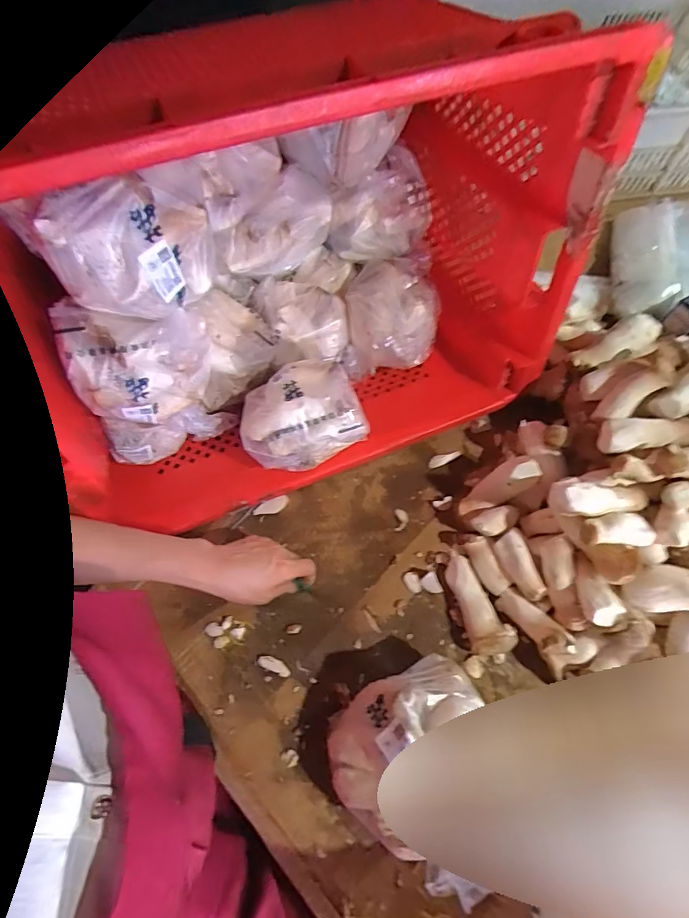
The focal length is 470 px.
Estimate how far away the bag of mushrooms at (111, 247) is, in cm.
42.6
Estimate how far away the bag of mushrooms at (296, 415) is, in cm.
59.6
